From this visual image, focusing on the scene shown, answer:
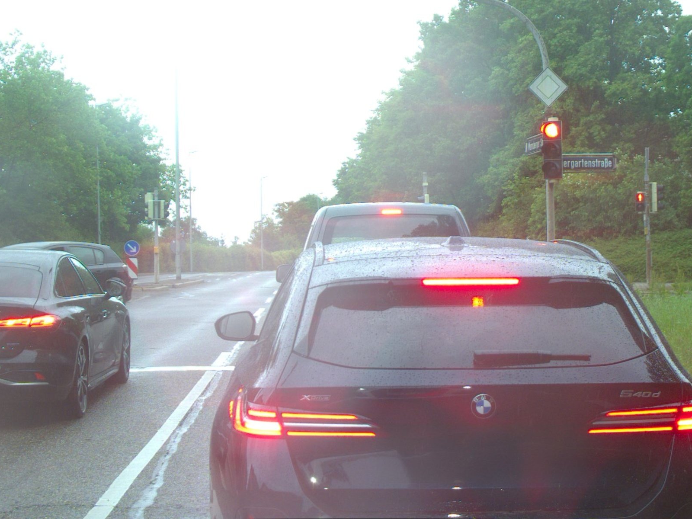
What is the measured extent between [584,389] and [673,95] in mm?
55531

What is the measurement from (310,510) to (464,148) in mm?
61176

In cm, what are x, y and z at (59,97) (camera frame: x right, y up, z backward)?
(-1546, 871, -8011)

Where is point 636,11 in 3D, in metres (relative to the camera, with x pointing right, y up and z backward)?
(11.77, 9.97, -59.80)

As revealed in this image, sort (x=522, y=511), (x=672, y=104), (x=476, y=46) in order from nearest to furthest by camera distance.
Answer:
(x=522, y=511), (x=672, y=104), (x=476, y=46)

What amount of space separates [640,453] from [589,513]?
0.26 m

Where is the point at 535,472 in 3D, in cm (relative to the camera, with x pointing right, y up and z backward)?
(61, -68, -480)

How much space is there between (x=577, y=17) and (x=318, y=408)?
57.6m

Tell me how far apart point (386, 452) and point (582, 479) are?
25.3 inches

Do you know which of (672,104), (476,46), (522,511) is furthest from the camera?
(476,46)

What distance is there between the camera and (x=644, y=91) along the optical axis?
188 ft

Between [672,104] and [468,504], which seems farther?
[672,104]

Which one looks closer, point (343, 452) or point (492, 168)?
point (343, 452)

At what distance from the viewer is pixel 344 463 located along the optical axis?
189 inches

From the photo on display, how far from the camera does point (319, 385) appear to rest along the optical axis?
4.89 m

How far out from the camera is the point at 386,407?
483cm

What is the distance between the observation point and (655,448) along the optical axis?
191 inches

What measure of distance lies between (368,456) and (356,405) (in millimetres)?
177

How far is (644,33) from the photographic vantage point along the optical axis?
59.2m

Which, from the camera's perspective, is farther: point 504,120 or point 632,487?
point 504,120

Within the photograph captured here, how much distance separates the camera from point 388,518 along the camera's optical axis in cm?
482

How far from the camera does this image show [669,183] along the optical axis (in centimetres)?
4267

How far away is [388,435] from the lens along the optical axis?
4780mm
